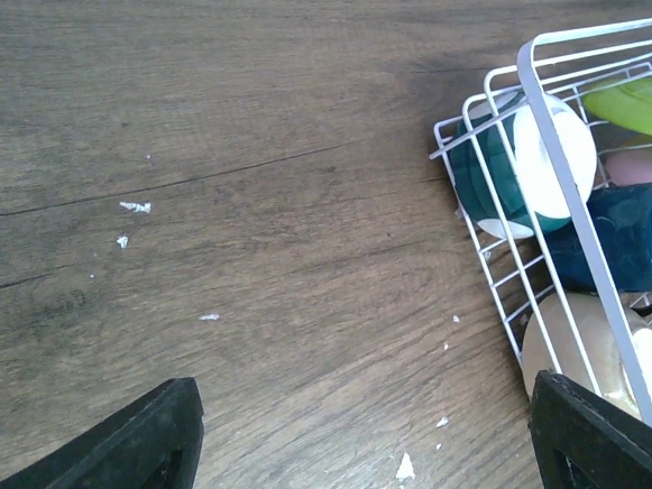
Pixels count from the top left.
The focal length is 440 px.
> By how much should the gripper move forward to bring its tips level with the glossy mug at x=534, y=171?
About 21.4 centimeters
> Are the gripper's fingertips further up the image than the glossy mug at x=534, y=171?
No
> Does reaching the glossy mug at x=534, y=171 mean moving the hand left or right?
Right
